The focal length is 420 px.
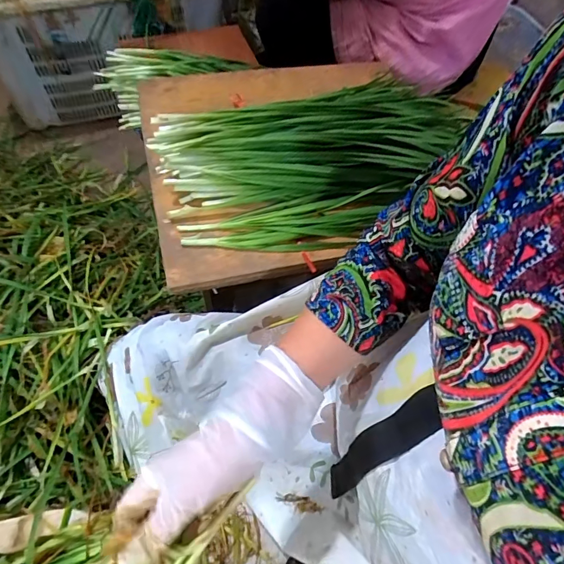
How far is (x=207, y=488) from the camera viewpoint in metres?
0.28

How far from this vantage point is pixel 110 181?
112.5cm

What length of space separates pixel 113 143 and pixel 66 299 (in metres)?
0.56

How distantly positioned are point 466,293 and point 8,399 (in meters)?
0.78

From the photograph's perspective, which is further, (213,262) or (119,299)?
(119,299)

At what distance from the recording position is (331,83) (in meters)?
0.68

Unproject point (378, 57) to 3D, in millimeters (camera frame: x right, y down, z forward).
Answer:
(191, -443, 825)

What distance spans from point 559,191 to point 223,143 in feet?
1.33

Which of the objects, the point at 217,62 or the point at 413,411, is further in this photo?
the point at 217,62

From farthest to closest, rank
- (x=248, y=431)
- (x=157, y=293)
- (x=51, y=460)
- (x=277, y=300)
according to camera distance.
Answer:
(x=157, y=293), (x=51, y=460), (x=277, y=300), (x=248, y=431)

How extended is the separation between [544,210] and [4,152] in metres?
1.33

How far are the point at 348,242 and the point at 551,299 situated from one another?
0.37m

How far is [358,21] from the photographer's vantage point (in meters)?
0.81

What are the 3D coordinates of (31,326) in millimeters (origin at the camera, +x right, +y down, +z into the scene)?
(-430, 77, 719)

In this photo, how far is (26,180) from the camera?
1.04 m

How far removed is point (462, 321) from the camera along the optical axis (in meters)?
0.22

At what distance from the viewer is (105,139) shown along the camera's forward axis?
1.17 metres

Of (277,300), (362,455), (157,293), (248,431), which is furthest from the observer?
(157,293)

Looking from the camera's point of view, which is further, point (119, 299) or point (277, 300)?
point (119, 299)

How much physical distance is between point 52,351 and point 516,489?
0.72 meters

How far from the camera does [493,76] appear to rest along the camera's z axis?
1.56 metres

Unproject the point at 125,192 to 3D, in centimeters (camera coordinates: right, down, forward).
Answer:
(-40.8, -23.3, 108.6)

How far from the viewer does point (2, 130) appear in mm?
1202
